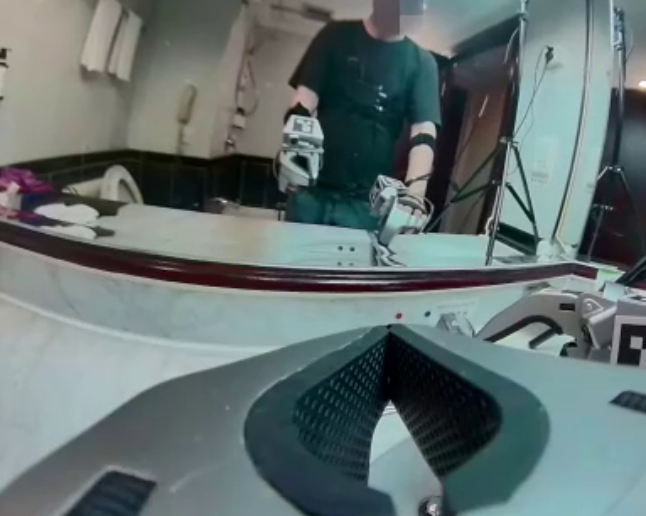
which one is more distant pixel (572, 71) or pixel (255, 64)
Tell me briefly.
Of pixel (572, 71) and pixel (255, 64), the more remote from the camera is pixel (255, 64).
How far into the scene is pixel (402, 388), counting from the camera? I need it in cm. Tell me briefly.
In camera coordinates, pixel (402, 388) has a depth of 10.4 centimeters.
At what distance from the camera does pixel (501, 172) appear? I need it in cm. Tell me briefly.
Pixel (501, 172) sits 62.0 centimeters from the camera.
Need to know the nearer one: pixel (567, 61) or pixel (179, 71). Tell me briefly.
For pixel (567, 61) versus pixel (179, 71), closer to the camera is pixel (567, 61).
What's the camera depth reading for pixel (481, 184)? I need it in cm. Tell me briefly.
Seen from the camera, pixel (481, 184) lies at a depth of 73.3 centimeters.
